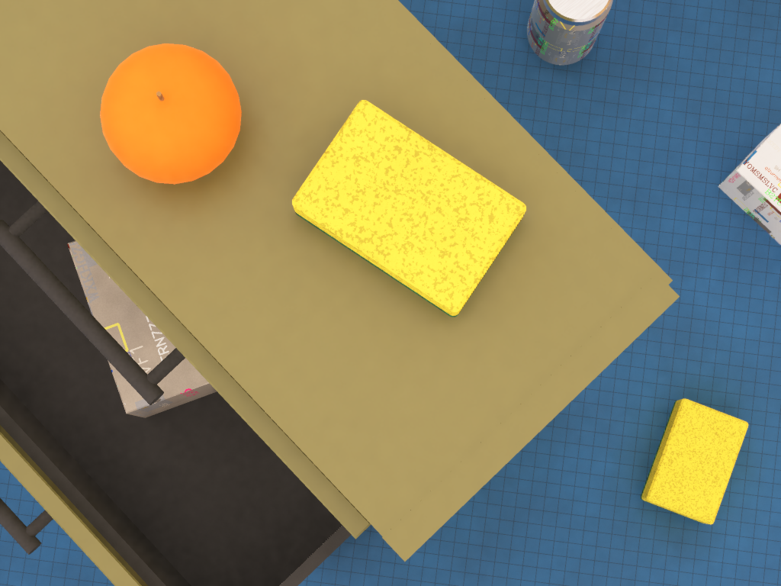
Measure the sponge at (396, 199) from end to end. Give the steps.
True span ≈ 10.4 cm
Edge pixels: (325, 152), (491, 263)
Apparent span = √((491 − 325)² + (263 − 152)²) = 200 px
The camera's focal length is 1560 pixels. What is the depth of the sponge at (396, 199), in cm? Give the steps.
Distance from the camera = focal length × true span ÷ apparent span = 1560 × 10.4 ÷ 200 = 81.1 cm
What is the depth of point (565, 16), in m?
1.350
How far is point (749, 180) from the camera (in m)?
1.395
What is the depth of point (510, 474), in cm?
144.6
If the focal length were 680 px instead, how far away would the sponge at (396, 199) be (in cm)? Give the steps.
Distance from the camera = focal length × true span ÷ apparent span = 680 × 10.4 ÷ 200 = 35.4 cm
